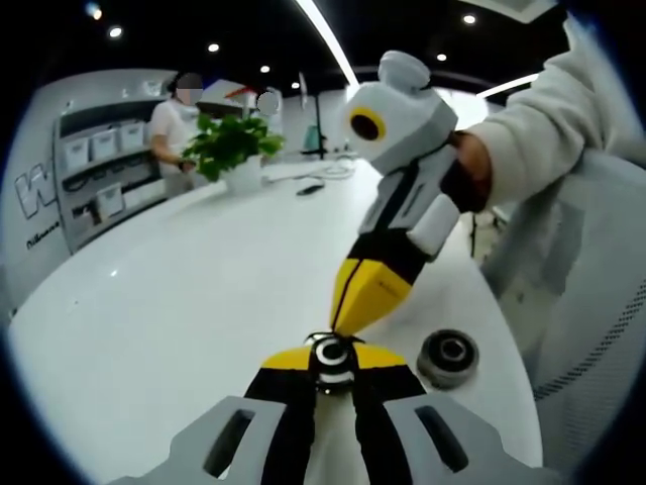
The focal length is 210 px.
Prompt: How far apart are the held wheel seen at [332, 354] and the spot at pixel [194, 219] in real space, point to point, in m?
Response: 0.522 m.

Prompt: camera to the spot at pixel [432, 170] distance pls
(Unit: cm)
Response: 12.0 cm.

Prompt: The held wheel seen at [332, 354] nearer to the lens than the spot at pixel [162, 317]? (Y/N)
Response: Y.

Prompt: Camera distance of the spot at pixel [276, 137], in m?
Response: 0.642 m.

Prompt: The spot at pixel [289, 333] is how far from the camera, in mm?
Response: 160 mm.

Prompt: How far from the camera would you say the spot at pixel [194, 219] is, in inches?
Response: 18.9 in.

